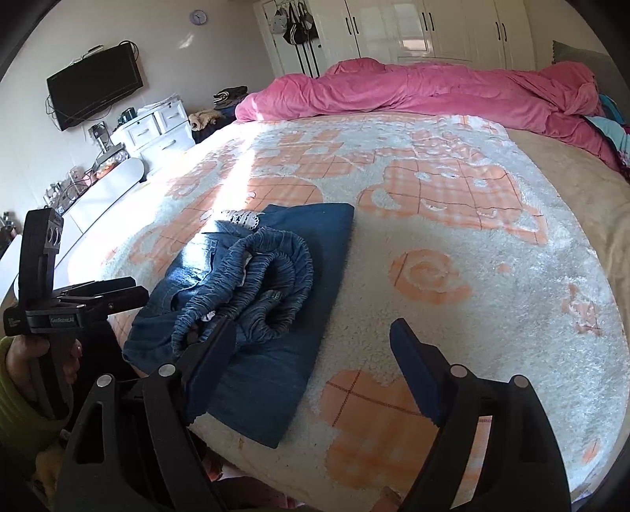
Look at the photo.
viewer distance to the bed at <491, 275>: 17.3 centimeters
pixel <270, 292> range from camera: 17.6 centimeters
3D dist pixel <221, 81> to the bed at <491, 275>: 294.4 centimeters
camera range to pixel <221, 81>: 201.0 centimeters
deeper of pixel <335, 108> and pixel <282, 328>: Pixel <335, 108>
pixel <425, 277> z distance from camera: 19.2 centimeters
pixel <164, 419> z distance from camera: 4.7 centimeters
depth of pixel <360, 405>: 13.3 centimeters
